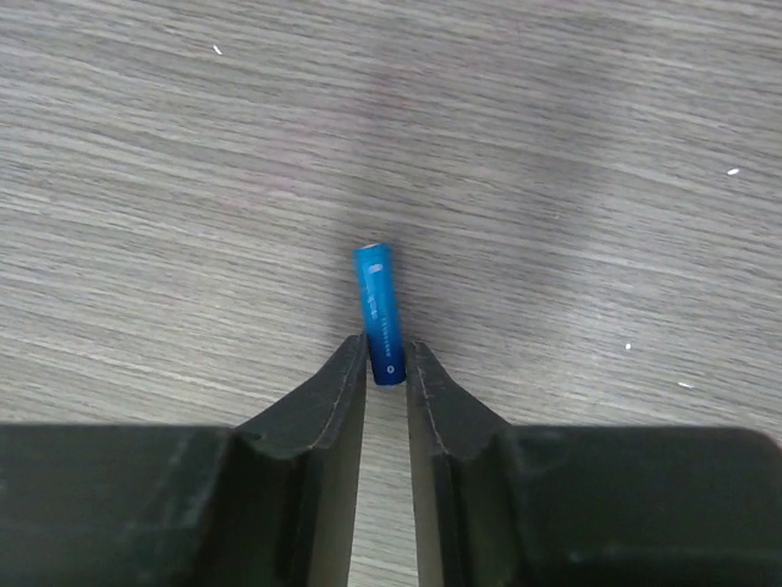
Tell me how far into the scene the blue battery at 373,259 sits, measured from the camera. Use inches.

I'd say 5.4 inches.

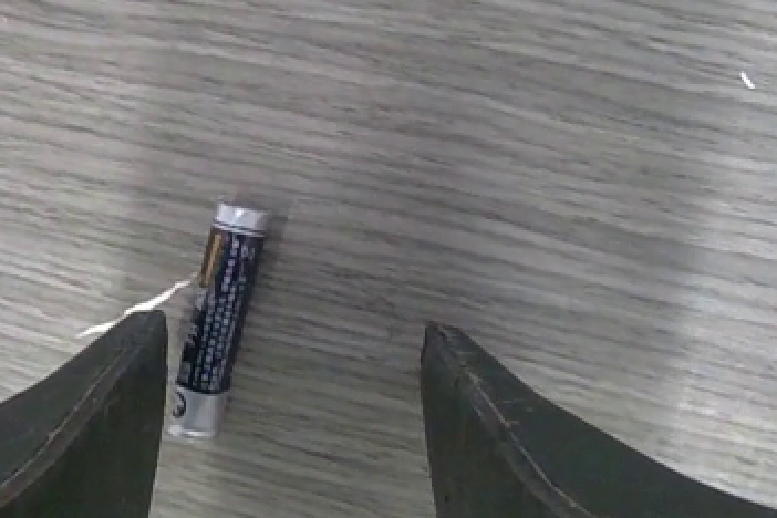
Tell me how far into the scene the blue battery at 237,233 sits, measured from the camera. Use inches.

I'd say 6.0 inches.

